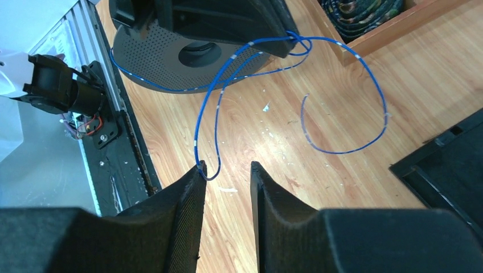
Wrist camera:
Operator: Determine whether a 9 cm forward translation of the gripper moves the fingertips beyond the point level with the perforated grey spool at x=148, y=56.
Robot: No
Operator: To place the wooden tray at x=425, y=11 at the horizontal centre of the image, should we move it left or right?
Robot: Left
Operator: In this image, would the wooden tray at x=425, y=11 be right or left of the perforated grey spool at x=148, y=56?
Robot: Right
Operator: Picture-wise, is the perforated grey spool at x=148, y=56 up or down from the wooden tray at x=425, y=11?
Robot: Down
